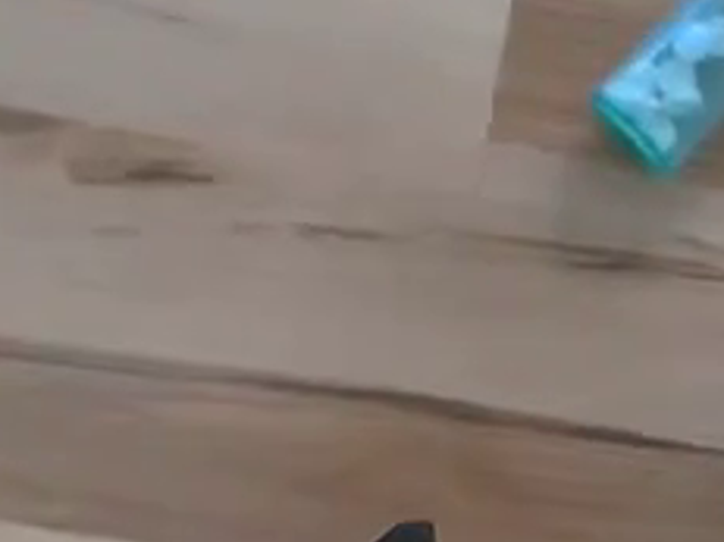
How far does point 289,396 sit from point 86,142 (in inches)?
2.68

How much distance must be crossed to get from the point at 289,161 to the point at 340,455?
64mm

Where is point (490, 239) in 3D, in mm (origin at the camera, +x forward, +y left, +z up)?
(219, -28, 7)

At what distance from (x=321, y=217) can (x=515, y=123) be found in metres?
0.046

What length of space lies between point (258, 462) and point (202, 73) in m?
0.083

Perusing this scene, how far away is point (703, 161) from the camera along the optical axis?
0.215m

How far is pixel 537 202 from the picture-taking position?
21.8cm

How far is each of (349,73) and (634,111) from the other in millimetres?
61

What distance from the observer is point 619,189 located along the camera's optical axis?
217 mm

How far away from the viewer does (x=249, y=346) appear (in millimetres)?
225

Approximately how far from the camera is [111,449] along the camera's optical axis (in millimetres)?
228

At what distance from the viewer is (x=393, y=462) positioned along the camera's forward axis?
0.221 metres

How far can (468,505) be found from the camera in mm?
219

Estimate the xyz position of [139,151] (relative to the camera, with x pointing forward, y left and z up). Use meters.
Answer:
(0.227, 0.046, 0.024)

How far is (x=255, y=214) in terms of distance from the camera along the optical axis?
22.5 centimetres

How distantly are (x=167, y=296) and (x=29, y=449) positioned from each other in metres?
0.045

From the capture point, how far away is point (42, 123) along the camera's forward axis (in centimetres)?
23.0

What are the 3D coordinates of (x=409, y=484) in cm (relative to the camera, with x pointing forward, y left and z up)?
(22.1, -1.1, -4.7)
